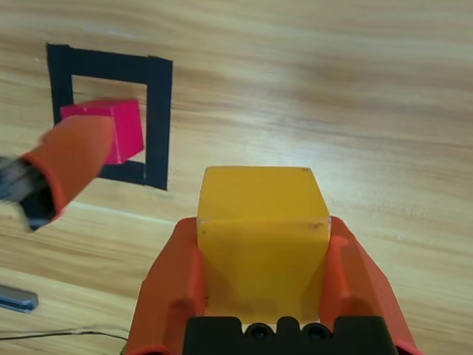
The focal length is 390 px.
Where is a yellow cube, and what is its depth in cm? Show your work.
Location: (262, 218)
Edge pixels: (198, 244), (327, 244)
Span in the image = 327 - 198 = 129 px
Physical span ~ 4.0 cm
Depth = focal length * physical span / span in the image = 390 * 4.0 / 129 = 12.1 cm
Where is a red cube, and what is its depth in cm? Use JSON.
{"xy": [124, 110], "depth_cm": 28.4}
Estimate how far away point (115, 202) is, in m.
0.34
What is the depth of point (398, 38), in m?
0.25
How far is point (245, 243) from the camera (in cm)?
12.2
